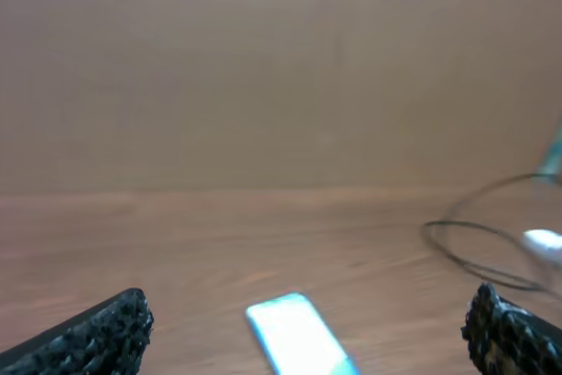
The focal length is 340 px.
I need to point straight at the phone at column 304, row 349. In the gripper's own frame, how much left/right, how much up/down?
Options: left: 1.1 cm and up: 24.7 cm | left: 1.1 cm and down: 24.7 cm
left: 1.1 cm and down: 24.7 cm
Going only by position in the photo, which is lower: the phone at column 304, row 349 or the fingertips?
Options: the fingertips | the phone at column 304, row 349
the phone at column 304, row 349
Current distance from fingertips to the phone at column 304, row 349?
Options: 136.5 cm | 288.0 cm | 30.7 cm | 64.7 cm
30.7 cm
